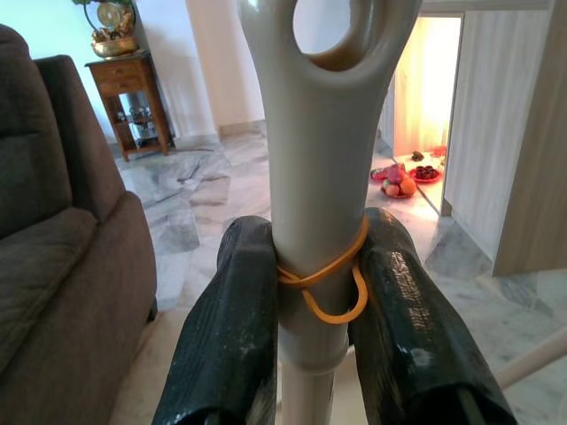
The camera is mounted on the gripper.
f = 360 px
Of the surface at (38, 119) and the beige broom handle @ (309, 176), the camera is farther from the surface at (38, 119).
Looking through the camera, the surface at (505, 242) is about 110.0 cm away.
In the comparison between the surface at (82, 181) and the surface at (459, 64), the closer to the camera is the surface at (82, 181).
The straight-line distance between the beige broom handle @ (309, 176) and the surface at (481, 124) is 124.6 cm.
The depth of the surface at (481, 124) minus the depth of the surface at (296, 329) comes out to 104.0 cm.
